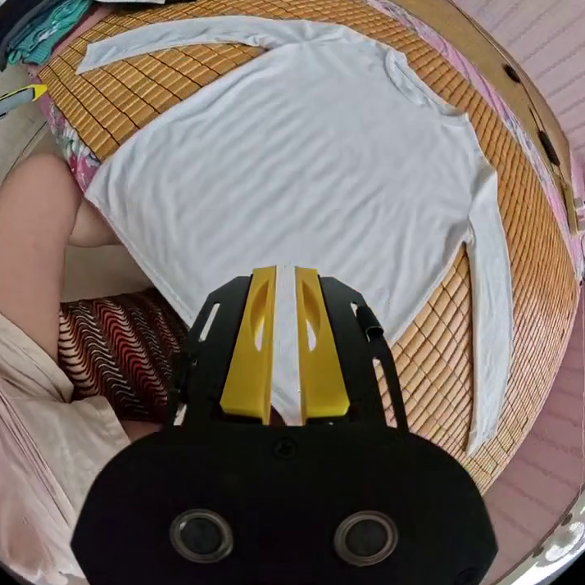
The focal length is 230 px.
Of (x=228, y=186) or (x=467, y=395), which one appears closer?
(x=228, y=186)

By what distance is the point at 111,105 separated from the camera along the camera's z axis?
0.762ft

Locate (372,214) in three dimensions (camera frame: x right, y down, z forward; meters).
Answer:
(0.117, -0.111, 0.309)

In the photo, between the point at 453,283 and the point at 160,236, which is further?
the point at 453,283

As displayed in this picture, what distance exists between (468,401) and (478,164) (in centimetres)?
50.1

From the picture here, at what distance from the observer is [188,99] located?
252mm

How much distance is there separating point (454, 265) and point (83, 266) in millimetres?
1275

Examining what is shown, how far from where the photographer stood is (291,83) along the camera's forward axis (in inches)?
11.14

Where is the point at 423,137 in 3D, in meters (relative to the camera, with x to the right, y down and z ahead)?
(0.249, -0.282, 0.326)

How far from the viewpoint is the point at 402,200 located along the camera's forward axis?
0.318 metres

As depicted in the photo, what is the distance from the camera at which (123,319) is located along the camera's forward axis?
1.473 feet

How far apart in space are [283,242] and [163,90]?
0.335m

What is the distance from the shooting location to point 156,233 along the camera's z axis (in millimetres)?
265

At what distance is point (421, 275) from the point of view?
12.93 inches

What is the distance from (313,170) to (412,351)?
31.4cm

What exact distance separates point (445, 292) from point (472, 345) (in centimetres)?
13.8

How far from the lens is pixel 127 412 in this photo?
13.02 inches

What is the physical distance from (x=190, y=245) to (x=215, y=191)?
0.259 ft

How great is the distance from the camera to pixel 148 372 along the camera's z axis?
1.440 feet

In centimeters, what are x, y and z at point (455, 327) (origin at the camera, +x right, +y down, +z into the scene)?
(28.7, 6.7, 34.7)

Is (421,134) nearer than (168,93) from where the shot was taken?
No
